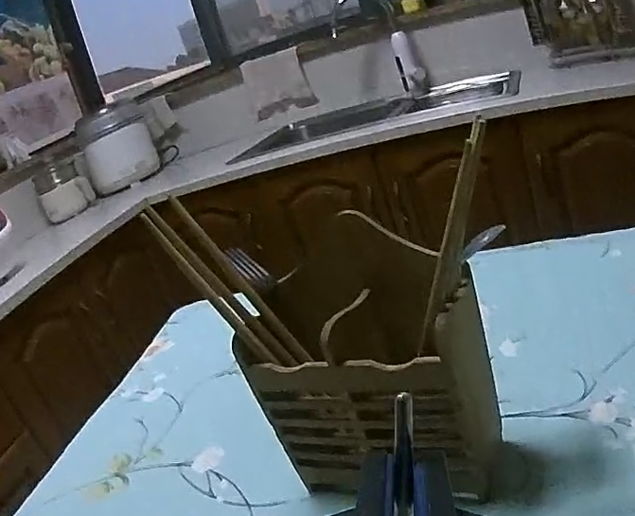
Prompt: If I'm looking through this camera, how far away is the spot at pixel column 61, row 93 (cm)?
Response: 229.7 cm

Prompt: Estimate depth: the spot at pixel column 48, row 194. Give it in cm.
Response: 186.0 cm

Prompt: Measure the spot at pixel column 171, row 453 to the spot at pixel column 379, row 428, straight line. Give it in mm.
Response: 251 mm

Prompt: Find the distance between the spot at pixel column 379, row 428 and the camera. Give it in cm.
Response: 35.4 cm

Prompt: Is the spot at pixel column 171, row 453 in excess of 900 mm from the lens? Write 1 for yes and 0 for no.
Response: 0

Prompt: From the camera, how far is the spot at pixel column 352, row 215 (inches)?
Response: 14.6 in

